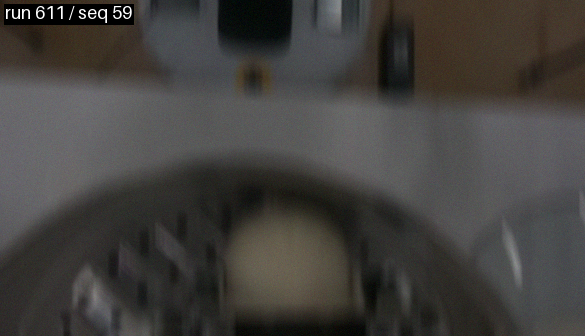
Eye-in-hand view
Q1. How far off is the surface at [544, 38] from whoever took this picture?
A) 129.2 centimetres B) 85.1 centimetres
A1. A

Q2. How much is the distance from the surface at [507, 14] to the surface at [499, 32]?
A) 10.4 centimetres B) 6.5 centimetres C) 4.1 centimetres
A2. B

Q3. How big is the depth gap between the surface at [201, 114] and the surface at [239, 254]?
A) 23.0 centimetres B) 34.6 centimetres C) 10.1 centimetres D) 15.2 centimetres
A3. D

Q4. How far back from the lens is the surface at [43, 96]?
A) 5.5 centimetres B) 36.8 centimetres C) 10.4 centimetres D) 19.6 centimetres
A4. B

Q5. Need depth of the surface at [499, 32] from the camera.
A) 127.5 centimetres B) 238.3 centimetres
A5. A

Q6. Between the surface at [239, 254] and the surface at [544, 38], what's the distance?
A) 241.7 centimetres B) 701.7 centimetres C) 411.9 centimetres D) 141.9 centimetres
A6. D

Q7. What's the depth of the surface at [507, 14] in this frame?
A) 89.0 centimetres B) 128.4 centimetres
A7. B

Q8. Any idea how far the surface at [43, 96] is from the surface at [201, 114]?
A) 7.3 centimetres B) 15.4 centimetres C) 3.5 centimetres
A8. B

